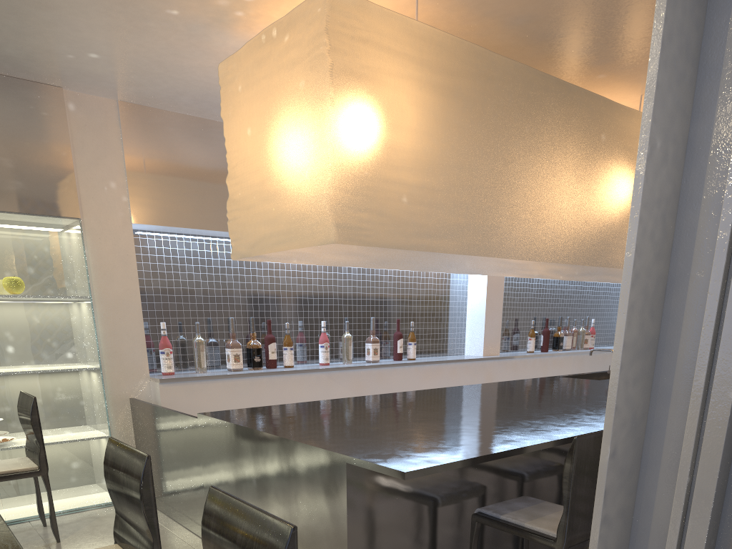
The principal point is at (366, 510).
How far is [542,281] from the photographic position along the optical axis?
3.36 m

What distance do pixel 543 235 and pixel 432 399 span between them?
1.73 feet

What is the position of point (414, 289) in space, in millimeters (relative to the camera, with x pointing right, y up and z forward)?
(229, 1051, 2786)

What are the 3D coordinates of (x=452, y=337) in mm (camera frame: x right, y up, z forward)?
(446, 890, 3022)

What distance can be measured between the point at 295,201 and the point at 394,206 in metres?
0.21

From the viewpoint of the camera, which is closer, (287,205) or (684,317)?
(684,317)

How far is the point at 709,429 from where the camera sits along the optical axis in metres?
0.52

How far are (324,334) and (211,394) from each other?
604mm

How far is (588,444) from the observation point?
3.39 feet

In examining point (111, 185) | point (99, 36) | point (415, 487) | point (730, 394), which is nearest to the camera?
point (730, 394)

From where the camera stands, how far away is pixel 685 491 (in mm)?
548

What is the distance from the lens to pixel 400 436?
1.24 m

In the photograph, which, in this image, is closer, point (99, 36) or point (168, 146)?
point (99, 36)

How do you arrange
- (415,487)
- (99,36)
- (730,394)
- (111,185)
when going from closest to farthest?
1. (730,394)
2. (415,487)
3. (99,36)
4. (111,185)

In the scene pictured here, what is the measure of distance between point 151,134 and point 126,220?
0.27 meters

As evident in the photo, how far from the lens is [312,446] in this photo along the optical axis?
1.15m

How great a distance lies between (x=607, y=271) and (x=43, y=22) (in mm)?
2123

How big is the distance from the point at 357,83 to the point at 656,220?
824 mm

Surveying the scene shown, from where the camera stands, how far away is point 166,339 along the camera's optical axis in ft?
6.65

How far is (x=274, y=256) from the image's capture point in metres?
1.55

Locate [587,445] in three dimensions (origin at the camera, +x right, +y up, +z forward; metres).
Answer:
(0.39, 0.11, 1.03)

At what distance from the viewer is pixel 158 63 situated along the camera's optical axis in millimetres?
1499

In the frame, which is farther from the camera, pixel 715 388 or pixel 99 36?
pixel 99 36
